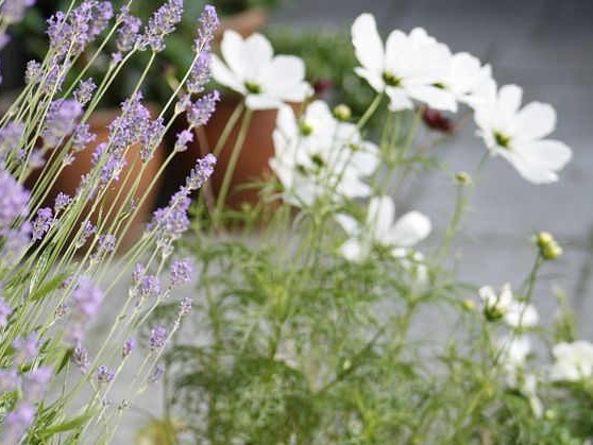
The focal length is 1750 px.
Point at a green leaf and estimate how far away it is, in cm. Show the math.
Position in the image: (71, 423)
Edge pixels: (41, 435), (99, 409)
Apparent size = √((99 - 41)² + (435 - 409)²) = 64 px
Real size ≈ 2.9 cm
Depth = focal length · real size / apparent size = 1750 · 2.9 / 64 = 79.3 cm
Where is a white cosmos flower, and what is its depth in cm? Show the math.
Position in the image: (320, 156)
Edge pixels: (275, 129), (370, 189)
Apparent size = √((370 - 275)² + (189 - 129)²) = 112 px
Real size ≈ 8.0 cm
Depth = focal length · real size / apparent size = 1750 · 8.0 / 112 = 125.0 cm
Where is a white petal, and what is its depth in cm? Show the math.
Position in the image: (368, 44)
Edge pixels: (360, 15), (378, 76)
Apparent size = √((378 - 360)² + (76 - 15)²) = 64 px
Real size ≈ 4.1 cm
Depth = focal length · real size / apparent size = 1750 · 4.1 / 64 = 112.1 cm
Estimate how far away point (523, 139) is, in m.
1.218
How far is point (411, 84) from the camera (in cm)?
110.8
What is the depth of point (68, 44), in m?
0.890
